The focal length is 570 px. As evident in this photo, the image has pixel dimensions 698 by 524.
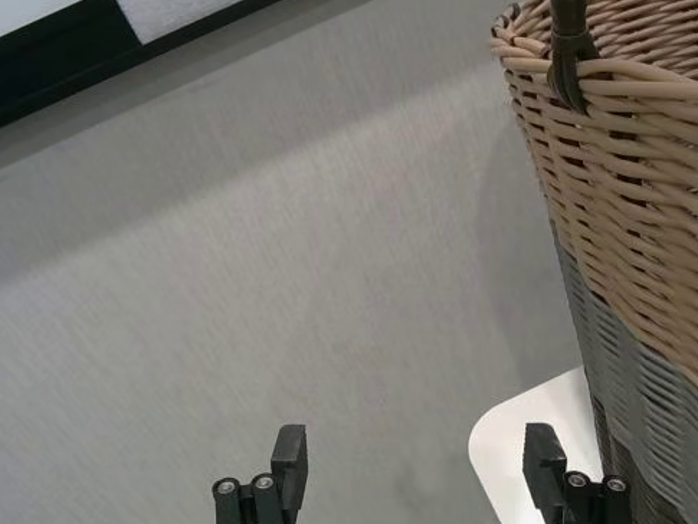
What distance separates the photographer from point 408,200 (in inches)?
22.18

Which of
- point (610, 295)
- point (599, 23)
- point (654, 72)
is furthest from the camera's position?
point (599, 23)

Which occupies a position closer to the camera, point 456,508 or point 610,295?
point 610,295

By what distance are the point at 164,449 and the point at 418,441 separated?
30.1cm

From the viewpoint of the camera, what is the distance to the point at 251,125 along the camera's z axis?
0.511 meters

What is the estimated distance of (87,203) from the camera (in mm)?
519

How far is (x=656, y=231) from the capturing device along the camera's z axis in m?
0.202

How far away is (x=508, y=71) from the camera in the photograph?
264mm

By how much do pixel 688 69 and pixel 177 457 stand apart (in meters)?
0.633

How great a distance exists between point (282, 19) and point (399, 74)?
111 mm

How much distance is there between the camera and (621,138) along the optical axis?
7.84 inches

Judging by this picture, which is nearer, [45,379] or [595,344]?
[595,344]

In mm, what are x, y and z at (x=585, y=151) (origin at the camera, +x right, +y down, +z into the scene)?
(94, -44, 221)

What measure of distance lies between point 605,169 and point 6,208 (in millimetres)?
496

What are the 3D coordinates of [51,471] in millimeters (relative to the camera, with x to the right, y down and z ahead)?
(-328, 231, 632)

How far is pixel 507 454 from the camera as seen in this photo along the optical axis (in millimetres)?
486

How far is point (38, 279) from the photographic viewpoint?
0.540m

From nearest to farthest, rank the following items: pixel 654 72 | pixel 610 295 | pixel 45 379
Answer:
pixel 654 72
pixel 610 295
pixel 45 379

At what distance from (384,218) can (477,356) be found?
211 mm

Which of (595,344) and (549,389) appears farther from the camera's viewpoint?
(549,389)

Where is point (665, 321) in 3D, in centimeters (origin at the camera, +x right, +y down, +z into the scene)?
(12.8, 2.4, 21.9)

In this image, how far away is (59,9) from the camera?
17.28 inches

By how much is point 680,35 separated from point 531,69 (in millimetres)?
263
